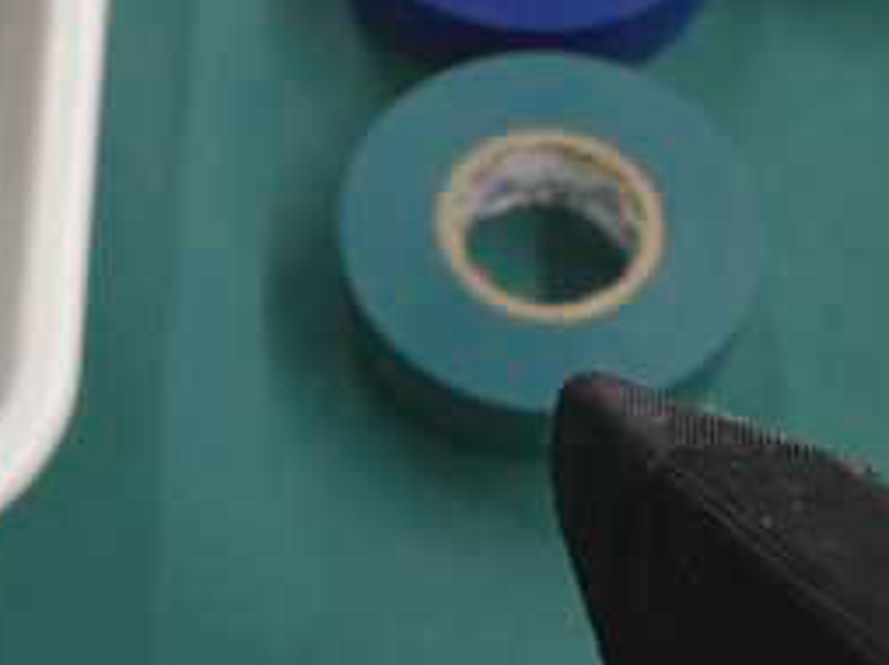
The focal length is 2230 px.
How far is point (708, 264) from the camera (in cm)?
36.9
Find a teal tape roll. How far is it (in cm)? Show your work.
Position in the image: (502, 134)
Opposite edges: (362, 321), (729, 147)
Span in pixels = √((729 - 362)² + (321 - 147)²) = 406 px
Actual span ≈ 7.1 cm
Depth = focal length · actual span / span in pixels = 2230 · 7.1 / 406 = 39.0 cm
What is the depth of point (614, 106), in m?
0.385
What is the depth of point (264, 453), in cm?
37.7
